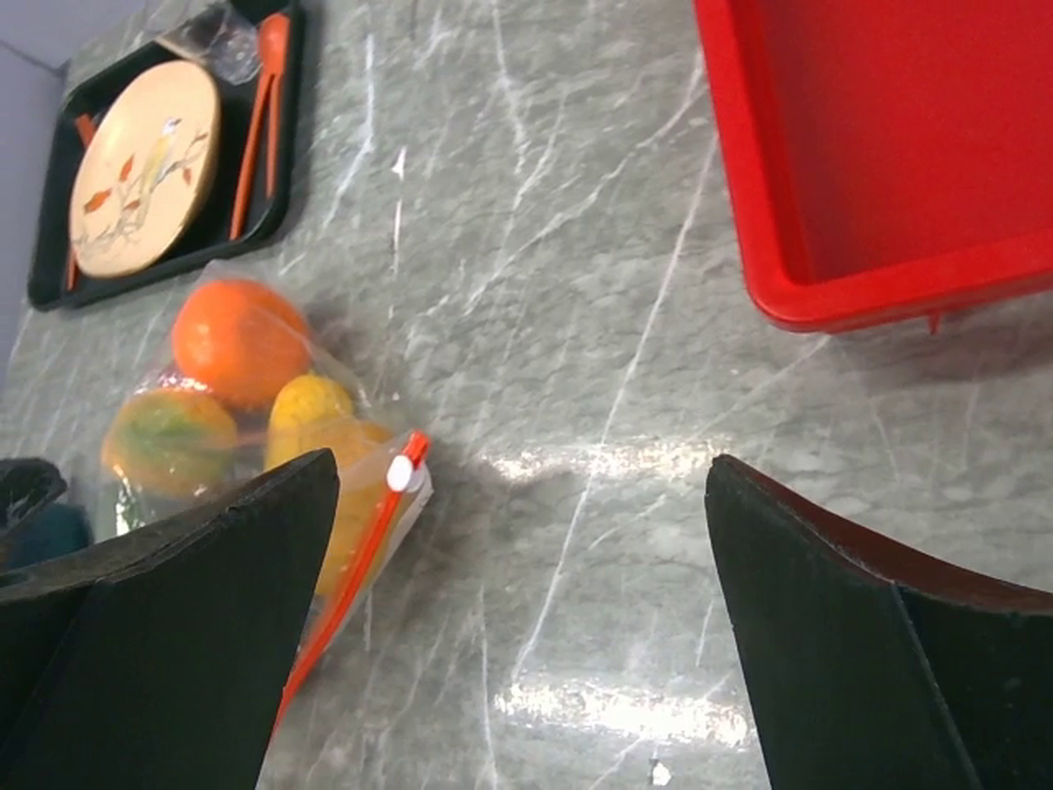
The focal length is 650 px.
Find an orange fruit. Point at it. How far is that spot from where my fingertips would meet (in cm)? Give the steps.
Where the fingertips would meet: at (515, 471), depth ~ 14.9 cm
Orange fruit: at (239, 336), depth ~ 37.1 cm
Ahead = object depth - fingertip depth = 37.1 - 14.9 = 22.2 cm
Right of the fingertips ~ -16.8 cm
Down from the fingertips ~ -5.0 cm
Distance = sqrt(ahead**2 + right**2 + down**2) = sqrt(22.2**2 + (-16.8)**2 + (-5.0)**2) = 28.3 cm
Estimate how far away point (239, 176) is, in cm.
51.4
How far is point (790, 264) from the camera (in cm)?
23.4
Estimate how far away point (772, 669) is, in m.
0.106
